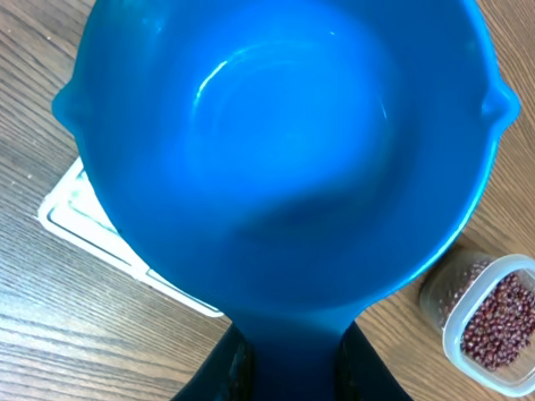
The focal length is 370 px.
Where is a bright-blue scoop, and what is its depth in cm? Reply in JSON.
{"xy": [289, 124], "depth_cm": 12.1}
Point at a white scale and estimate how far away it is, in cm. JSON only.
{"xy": [71, 216], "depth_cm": 23.9}
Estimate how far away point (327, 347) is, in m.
0.077
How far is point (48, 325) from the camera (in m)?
0.269
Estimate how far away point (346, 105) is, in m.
0.119
